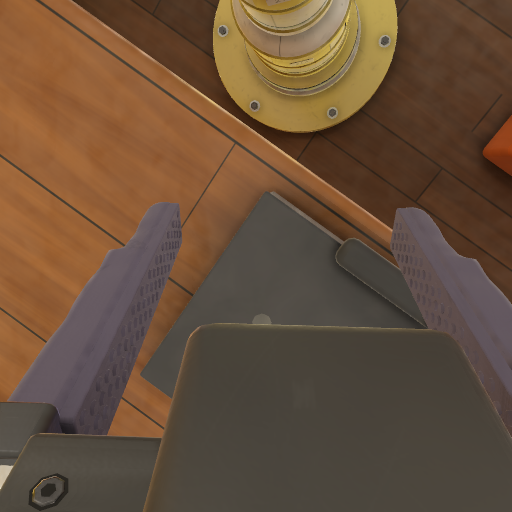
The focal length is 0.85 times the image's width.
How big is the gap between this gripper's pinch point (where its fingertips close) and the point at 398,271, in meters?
0.182

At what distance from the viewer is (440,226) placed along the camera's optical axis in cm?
107.8

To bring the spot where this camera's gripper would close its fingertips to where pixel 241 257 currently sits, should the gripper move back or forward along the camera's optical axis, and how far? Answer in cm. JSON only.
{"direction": "forward", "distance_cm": 18.9}

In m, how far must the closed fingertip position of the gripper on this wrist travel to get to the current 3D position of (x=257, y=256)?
0.187

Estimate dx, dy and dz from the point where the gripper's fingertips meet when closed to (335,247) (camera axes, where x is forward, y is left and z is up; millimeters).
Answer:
(174, -50, -5)

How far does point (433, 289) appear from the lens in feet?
0.406

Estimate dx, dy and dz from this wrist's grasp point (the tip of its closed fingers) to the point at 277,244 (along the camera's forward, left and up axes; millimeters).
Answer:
(181, -6, -3)

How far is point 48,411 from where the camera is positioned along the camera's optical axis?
0.250ft

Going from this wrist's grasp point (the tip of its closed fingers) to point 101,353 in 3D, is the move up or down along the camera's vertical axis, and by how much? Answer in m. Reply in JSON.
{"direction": "down", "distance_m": 0.033}

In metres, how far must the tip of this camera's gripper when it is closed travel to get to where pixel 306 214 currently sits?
0.216

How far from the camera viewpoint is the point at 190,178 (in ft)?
1.286

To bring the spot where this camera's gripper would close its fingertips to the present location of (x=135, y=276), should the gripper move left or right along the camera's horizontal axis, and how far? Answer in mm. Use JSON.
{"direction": "left", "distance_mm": 44}

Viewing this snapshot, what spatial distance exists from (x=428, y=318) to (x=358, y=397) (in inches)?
3.76

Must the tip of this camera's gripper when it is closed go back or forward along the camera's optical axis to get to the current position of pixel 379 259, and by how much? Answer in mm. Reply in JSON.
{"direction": "forward", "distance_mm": 154}

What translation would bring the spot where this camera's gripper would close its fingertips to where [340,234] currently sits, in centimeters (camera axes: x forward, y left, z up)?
(21.1, -6.1, 0.7)

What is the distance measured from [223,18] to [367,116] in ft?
1.340

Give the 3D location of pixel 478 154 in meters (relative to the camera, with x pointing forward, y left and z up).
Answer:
(1.029, -0.522, 0.238)

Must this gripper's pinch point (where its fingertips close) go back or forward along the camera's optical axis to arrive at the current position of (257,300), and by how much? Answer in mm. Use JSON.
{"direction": "forward", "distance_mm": 194}

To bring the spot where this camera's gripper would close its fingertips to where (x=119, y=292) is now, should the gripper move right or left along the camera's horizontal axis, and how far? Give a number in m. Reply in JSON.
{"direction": "left", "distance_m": 0.046}

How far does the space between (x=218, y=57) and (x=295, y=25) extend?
41.3 centimetres
